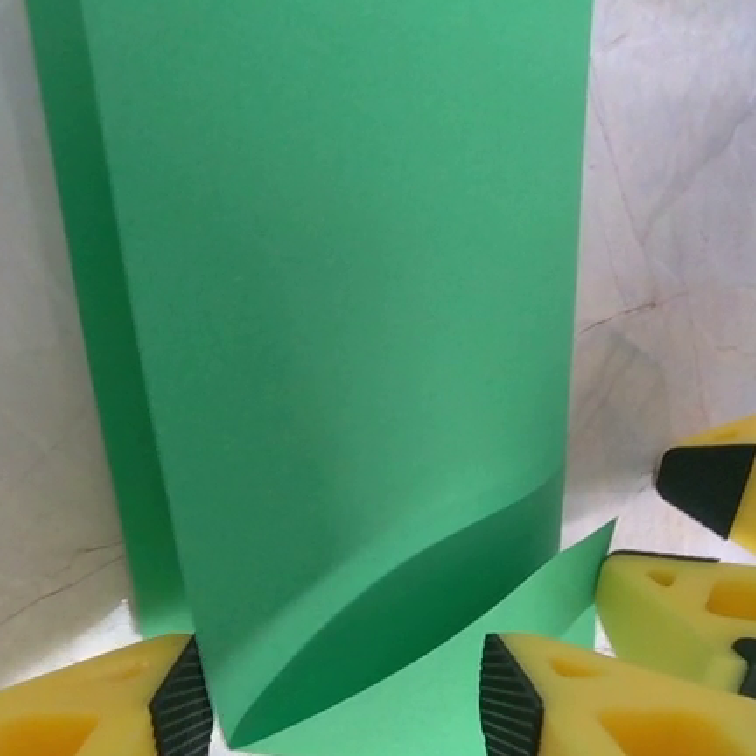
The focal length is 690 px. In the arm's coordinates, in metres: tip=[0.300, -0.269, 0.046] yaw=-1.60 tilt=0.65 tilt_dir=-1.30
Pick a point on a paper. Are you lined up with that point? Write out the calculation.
Paper: at (333, 301)
Going straight down, the gripper lands at: (259, 596)
Offset right in the image ≈ 0.015 m
Offset up in the image ≈ 0.046 m
Image right, in the arm's axes = (cos(yaw), sin(yaw)) = (cos(-1.60), sin(-1.60)) = (-0.029, -1.000)
Image up, in the arm's axes = (-sin(yaw), cos(yaw)) = (1.000, -0.029)
Move = offset right × image right + offset up × image up = 0.015 × (-0.029, -1.000) + 0.046 × (1.000, -0.029) = (0.046, -0.016) m
Goal = tip + move = (0.300, -0.269) + (0.046, -0.016) = (0.346, -0.285) m
Length of the move = √(0.046² + (-0.016)²) = 0.049 m
Lined up (within 0.02 m)? 0.049 ≥ 0.02, so no
